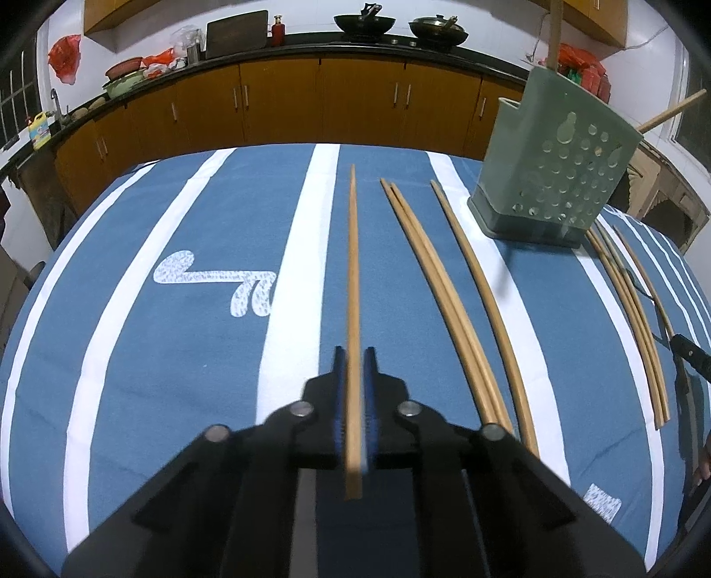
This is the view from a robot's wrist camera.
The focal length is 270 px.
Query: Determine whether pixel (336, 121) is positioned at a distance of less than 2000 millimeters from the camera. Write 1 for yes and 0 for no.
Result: 1
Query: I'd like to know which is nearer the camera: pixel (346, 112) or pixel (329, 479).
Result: Pixel (329, 479) is closest.
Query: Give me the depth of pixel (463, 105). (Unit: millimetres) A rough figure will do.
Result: Its depth is about 1034 millimeters.
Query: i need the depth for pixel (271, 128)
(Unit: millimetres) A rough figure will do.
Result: Looks like 1154 millimeters.
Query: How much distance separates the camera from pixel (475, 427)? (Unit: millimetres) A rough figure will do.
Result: 110 millimeters, roughly.
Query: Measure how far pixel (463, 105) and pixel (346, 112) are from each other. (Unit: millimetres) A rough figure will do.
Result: roughly 581 millimeters
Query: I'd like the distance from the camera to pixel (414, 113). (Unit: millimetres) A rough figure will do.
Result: Roughly 1099 millimeters.
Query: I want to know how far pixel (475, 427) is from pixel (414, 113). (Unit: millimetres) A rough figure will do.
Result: About 1371 millimeters, straight-line.
